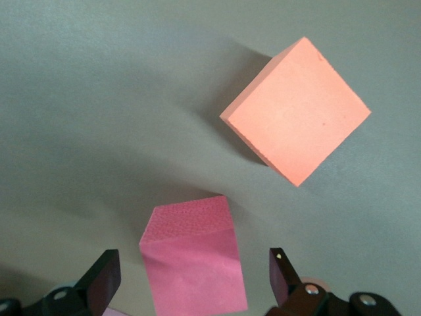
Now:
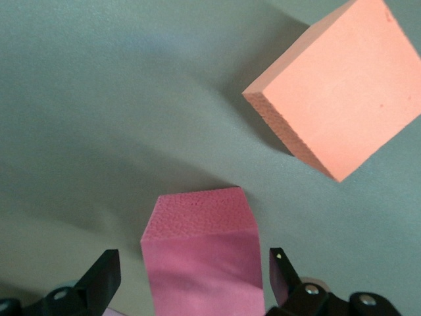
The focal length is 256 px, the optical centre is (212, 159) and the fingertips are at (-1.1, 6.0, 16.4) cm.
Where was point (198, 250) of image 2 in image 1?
[186, 249]
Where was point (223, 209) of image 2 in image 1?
[207, 214]
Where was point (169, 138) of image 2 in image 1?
[160, 157]
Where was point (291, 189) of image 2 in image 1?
[269, 195]
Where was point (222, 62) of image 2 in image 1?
[200, 91]
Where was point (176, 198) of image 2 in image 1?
[169, 208]
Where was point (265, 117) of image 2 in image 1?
[239, 135]
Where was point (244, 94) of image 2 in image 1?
[221, 117]
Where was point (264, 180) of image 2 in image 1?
[244, 188]
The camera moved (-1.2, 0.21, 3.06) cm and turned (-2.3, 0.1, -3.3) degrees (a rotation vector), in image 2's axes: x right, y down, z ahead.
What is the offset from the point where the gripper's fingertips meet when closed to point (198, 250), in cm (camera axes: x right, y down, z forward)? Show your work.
Same point in image 1: (186, 249)
Lens distortion: small
Without the rotation = (186, 249) rotated by (2.3, -0.1, 3.3) degrees = (181, 236)
Disparity in x = 181 − 198 = -17 px
Pixels from centre = 181 − 212 = -31 px
Depth = (focal length × move right − pixels from centre × move ahead) ÷ disparity = (256 × (-1.2) − (-31) × 3.06) ÷ (-17) = (-307.2 − (-94.86)) ÷ (-17) = -212.34 ÷ (-17) = 12.5 cm
Right of the camera = (x − centre x) × depth ÷ focal length = (198 − 212) × 12.5 ÷ 256 = -0.7 cm
Down from the camera = (y − centre y) × depth ÷ focal length = (250 − 159) × 12.5 ÷ 256 = 4.4 cm
From the fingertips = (right, down, depth) − fingertips = (-0.7, 4.4, 12.5) − (-1.1, 6.0, 16.4) = (0.4, -1.6, -3.9) cm
Between the fingers? no
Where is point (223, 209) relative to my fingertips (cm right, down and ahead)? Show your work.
Same point in image 1: (207, 214)
Lens distortion: small
Without the rotation = (207, 214) rotated by (2.3, -0.1, 3.3) degrees = (204, 203)
Disparity in x = 204 − 223 = -19 px
Pixels from centre = 204 − 212 = -8 px
Depth = (focal length × move right − pixels from centre × move ahead) ÷ disparity = (256 × (-1.2) − (-8) × 3.06) ÷ (-19) = (-307.2 − (-24.48)) ÷ (-19) = -282.72 ÷ (-19) = 14.9 cm
Right of the camera = (x − centre x) × depth ÷ focal length = (223 − 212) × 14.9 ÷ 256 = 0.6 cm
Down from the camera = (y − centre y) × depth ÷ focal length = (209 − 159) × 14.9 ÷ 256 = 2.9 cm
From the fingertips = (right, down, depth) − fingertips = (0.6, 2.9, 14.9) − (-1.1, 6.0, 16.4) = (1.7, -3.1, -1.5) cm
Between the fingers? no
